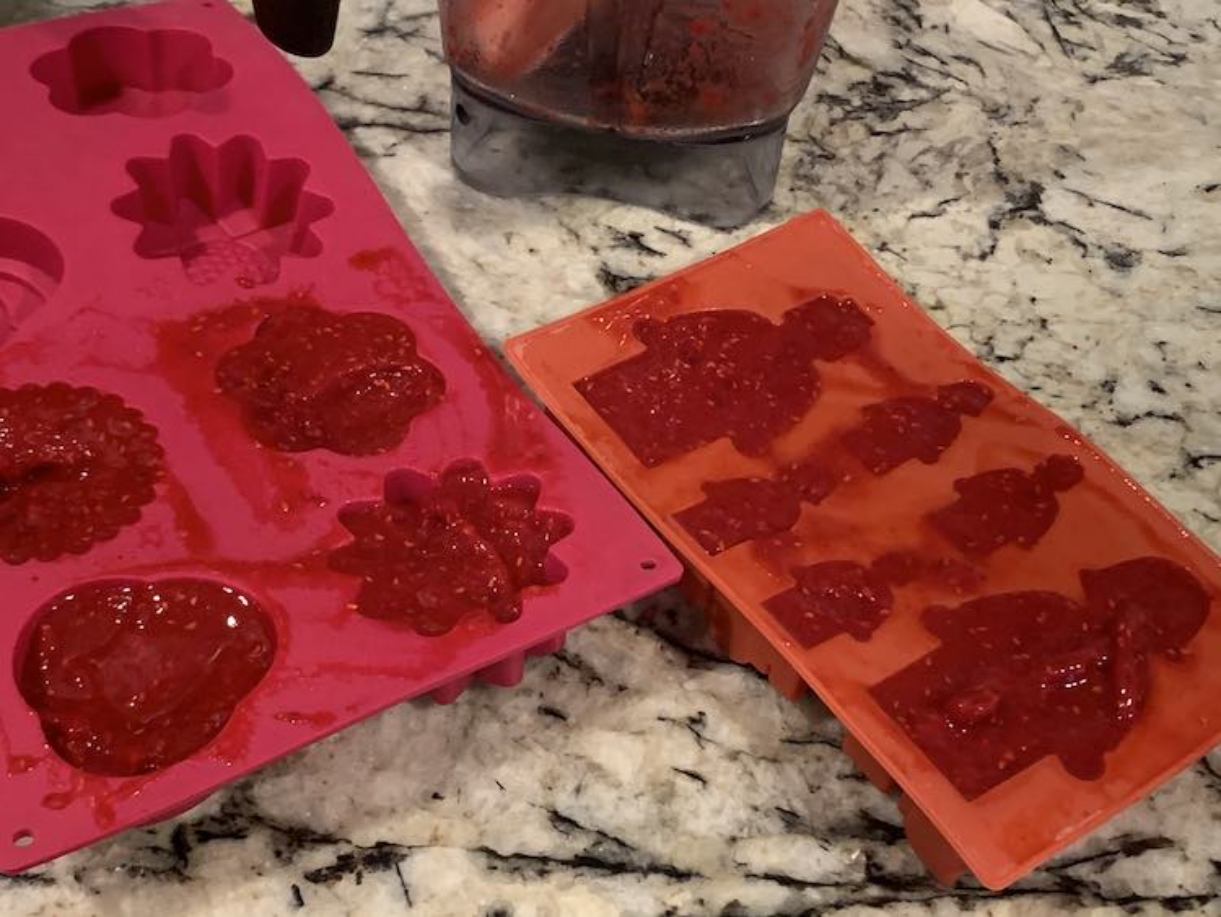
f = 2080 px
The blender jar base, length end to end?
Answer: The real-world length of the blender jar base comes to approximately 114 mm.
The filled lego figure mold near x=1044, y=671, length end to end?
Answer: The real-world length of the filled lego figure mold near x=1044, y=671 comes to approximately 89 mm.
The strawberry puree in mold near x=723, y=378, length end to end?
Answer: The real-world length of the strawberry puree in mold near x=723, y=378 comes to approximately 85 mm.
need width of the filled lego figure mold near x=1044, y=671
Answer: The true width of the filled lego figure mold near x=1044, y=671 is 56 mm.
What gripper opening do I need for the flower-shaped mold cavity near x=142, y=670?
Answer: The flower-shaped mold cavity near x=142, y=670 is roughly 66 mm across.
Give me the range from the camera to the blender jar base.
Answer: The image puts the blender jar base at a depth of 739 mm.
